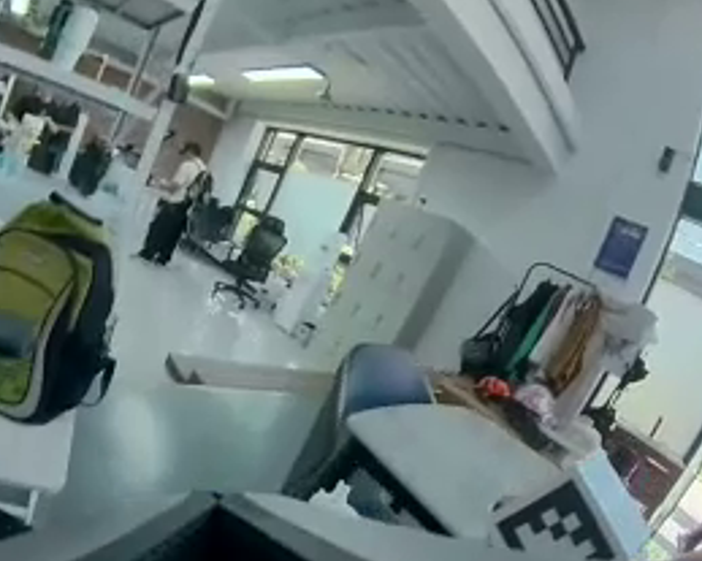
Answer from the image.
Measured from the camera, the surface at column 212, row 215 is 18.7 feet away.
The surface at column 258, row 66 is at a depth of 13.3 feet.
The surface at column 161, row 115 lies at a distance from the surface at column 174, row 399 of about 4.0 feet.
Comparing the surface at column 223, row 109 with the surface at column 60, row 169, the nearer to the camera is the surface at column 60, row 169.
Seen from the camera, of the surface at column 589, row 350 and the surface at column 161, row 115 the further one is the surface at column 589, row 350.
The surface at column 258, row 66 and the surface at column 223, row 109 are 5.5 feet apart.
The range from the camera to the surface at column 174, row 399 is 5.4 feet.
